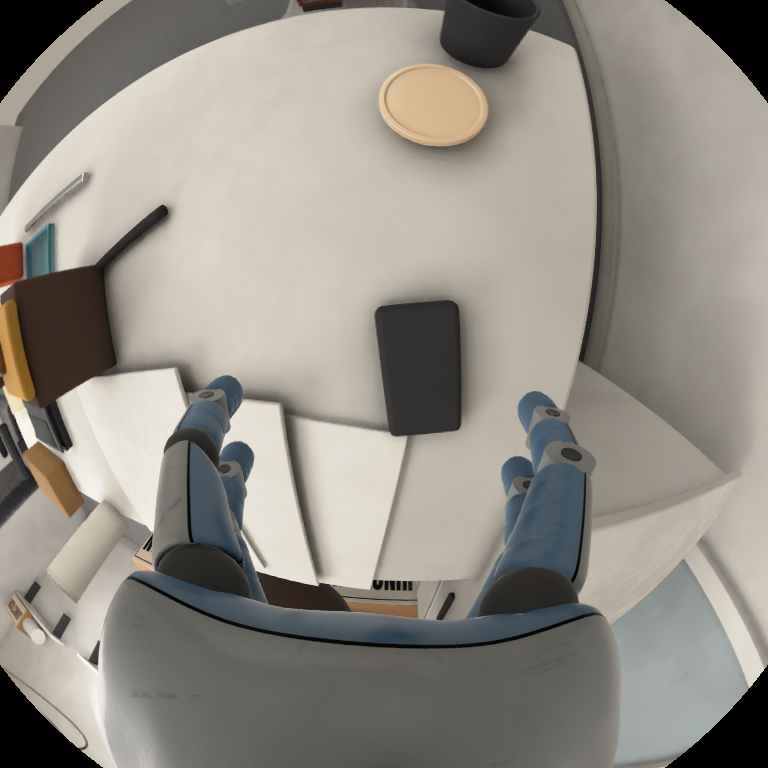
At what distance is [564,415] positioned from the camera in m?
0.100

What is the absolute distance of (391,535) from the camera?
0.410 m

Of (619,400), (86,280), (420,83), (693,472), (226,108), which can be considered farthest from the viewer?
(619,400)

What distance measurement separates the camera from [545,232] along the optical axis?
23.5 centimetres

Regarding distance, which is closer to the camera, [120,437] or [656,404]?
[120,437]

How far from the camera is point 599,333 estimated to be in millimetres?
927

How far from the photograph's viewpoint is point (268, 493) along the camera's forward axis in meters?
0.349

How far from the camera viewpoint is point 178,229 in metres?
0.240

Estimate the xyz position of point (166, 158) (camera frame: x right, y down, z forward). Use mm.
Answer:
(-267, -277, 200)

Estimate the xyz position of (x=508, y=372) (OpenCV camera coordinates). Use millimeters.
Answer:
(138, -13, 297)

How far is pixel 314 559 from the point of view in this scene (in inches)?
17.27

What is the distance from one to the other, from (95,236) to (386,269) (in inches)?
17.74

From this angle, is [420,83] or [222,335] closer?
[420,83]

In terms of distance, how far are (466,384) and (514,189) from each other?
21.6cm

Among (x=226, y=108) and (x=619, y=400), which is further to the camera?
(x=619, y=400)

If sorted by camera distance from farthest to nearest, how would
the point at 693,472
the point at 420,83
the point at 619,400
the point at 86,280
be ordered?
1. the point at 619,400
2. the point at 693,472
3. the point at 86,280
4. the point at 420,83

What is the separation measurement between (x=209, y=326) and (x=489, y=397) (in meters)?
0.334

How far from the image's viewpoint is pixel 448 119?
6.79 inches

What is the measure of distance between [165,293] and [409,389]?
0.318 metres

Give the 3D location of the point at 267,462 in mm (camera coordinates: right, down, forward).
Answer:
(-144, 97, 326)

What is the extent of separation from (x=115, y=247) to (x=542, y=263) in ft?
1.708

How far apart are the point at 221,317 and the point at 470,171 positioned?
305mm

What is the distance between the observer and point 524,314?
0.271 metres
